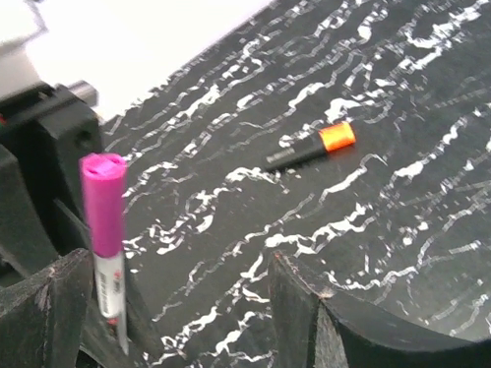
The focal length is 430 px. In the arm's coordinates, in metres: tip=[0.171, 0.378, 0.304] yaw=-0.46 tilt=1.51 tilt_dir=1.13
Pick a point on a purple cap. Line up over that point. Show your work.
Purple cap: pixel (102, 166)
Going straight down, the gripper lands at: (177, 258)
Error right in the picture ≈ -0.006 m
Error up in the picture ≈ 0.009 m
Picture right, in the arm's axes = (cos(yaw), sin(yaw)) = (cos(-0.46), sin(-0.46)) = (0.896, -0.444)
Picture up, in the arm's axes = (-sin(yaw), cos(yaw)) = (0.444, 0.896)
Move = error right * picture right + error up * picture up = -0.006 * (0.896, -0.444) + 0.009 * (0.444, 0.896) = (-0.001, 0.011) m
Target = tip + move = (0.171, 0.378) + (-0.001, 0.011) = (0.170, 0.389) m
Distance to move = sqrt((-0.001)^2 + 0.011^2) = 0.011 m
Lined up already (within 0.02 m)? 0.011 < 0.02, so yes
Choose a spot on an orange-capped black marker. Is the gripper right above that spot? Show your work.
Orange-capped black marker: pixel (337, 137)
Going straight down, the gripper lands at: (177, 258)
Error right in the picture ≈ 0.080 m
Error up in the picture ≈ 0.278 m
Picture right, in the arm's axes = (cos(yaw), sin(yaw)) = (cos(-0.46), sin(-0.46)) = (0.896, -0.444)
Picture up, in the arm's axes = (-sin(yaw), cos(yaw)) = (0.444, 0.896)
Move = error right * picture right + error up * picture up = 0.080 * (0.896, -0.444) + 0.278 * (0.444, 0.896) = (0.195, 0.214) m
Target = tip + move = (0.171, 0.378) + (0.195, 0.214) = (0.366, 0.592) m
Distance to move = sqrt(0.195^2 + 0.214^2) = 0.290 m
Lined up (within 0.02 m)? 0.290 >= 0.02, so no
